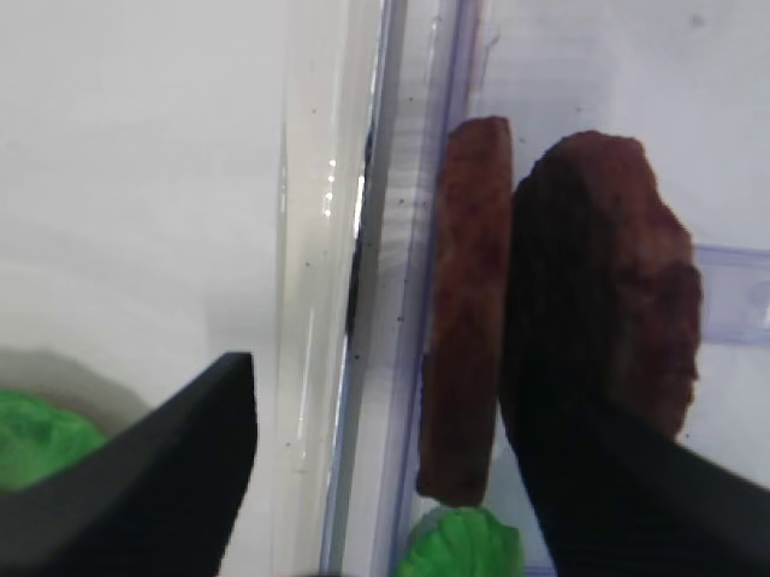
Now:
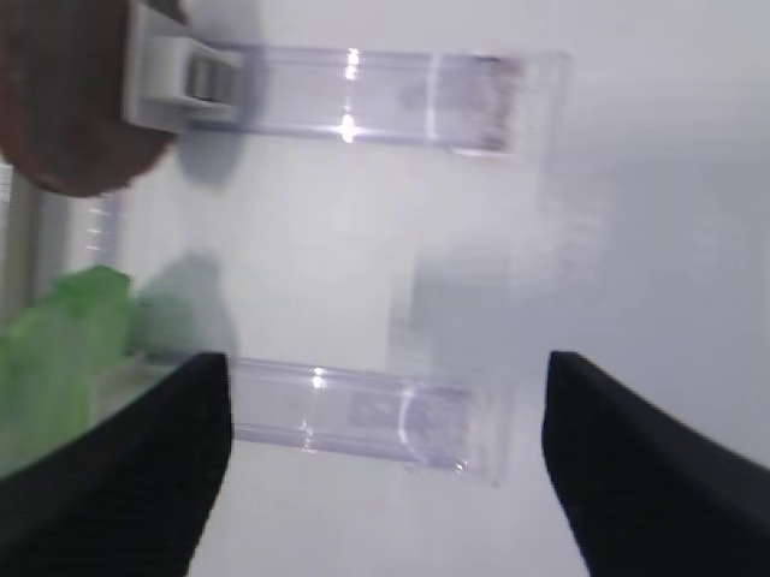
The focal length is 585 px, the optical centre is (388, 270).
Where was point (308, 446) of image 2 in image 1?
out of view
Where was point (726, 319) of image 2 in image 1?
out of view
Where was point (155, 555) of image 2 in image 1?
on the gripper
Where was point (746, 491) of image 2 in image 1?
on the gripper
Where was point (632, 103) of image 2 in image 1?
out of view
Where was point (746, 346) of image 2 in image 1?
out of view
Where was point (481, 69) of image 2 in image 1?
out of view
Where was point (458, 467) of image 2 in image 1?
out of view
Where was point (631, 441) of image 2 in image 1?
on the gripper
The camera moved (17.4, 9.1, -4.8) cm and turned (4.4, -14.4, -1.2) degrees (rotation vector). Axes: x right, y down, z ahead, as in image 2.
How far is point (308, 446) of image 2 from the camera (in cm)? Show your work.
In image 1: out of view, so can't triangulate
Depth by eye ≈ 23.8 cm
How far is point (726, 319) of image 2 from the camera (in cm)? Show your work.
In image 1: out of view, so can't triangulate
Depth by eye ≈ 20.7 cm
